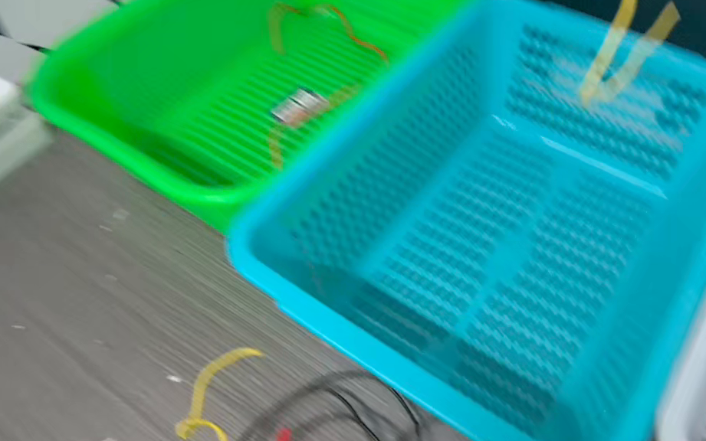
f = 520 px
Q: Depth to the point at (645, 45), please. Answer in m.
A: Approx. 0.412 m.
Q: Could you estimate how far the point at (522, 356) is from the camera? Answer in m.
A: Approx. 0.358 m.
Q: Along the viewing direction, how far away is the point at (672, 335)? Answer in m.
A: Approx. 0.244 m.
Q: How far away does the point at (97, 408) sit from the point where this was shot? Answer in m.
A: Approx. 0.385 m.
Q: Give the depth of the point at (254, 274) relative to the camera. Answer in m.
A: Approx. 0.313 m.
Q: Which is farther away in this picture, the point at (142, 193) or the point at (474, 315)?
A: The point at (142, 193).
